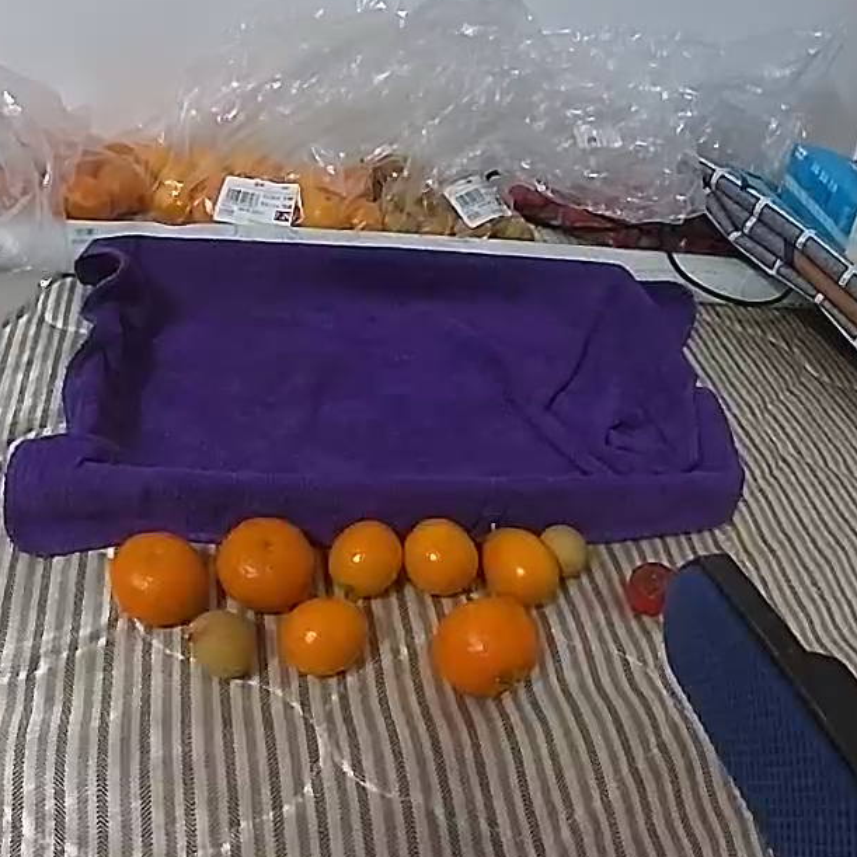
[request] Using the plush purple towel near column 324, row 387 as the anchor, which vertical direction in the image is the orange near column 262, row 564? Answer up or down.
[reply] Down.
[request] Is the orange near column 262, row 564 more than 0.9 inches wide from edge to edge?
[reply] Yes.
